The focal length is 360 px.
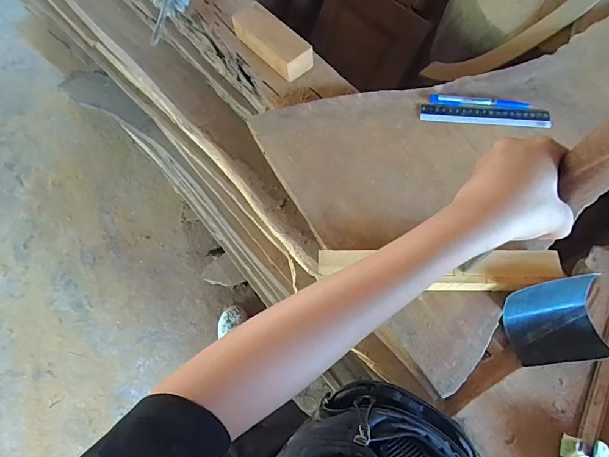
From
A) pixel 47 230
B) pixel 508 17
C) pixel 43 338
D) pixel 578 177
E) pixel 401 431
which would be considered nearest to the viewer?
pixel 578 177

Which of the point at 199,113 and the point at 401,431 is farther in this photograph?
the point at 199,113

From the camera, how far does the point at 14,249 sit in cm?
139.2

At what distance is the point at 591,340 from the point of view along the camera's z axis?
0.424 metres

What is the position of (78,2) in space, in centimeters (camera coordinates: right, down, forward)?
(-55.8, -55.6, 91.8)

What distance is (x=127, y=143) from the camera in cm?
150.5

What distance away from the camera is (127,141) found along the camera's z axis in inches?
59.38

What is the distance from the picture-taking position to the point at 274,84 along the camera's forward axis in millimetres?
646

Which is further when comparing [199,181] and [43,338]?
[43,338]

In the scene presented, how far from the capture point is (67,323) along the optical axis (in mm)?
1286

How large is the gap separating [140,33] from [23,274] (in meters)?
1.037

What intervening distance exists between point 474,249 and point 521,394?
29.7 cm

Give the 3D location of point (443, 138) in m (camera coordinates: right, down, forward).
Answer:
(0.206, -0.134, 0.549)

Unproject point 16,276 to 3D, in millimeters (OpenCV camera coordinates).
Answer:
(-1079, 182, 1350)

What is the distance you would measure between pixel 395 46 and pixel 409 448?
0.973m

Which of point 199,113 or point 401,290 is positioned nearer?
point 401,290

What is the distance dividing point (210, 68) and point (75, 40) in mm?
736

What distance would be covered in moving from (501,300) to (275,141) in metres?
0.380

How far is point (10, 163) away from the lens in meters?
1.524

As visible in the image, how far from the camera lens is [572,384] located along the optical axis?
0.414 m

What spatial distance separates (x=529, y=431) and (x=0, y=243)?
1.755m

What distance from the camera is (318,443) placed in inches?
13.62

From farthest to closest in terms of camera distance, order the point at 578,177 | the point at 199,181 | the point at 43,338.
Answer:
the point at 43,338 → the point at 199,181 → the point at 578,177
